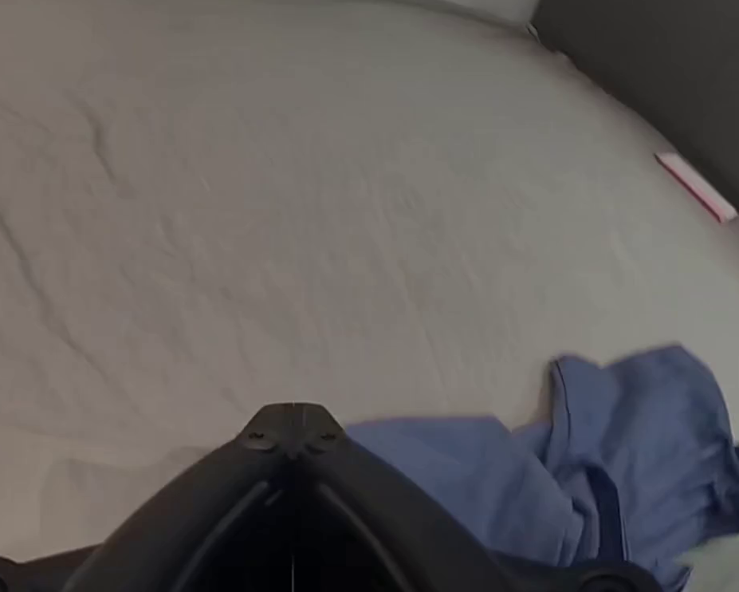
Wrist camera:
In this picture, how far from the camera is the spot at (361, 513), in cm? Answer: 7.6 cm
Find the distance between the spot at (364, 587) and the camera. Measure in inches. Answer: 3.0 in
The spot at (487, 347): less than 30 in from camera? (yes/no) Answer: yes
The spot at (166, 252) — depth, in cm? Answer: 29.3 cm
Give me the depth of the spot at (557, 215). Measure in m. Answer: 0.514 m
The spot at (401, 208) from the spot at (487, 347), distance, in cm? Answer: 15.5 cm
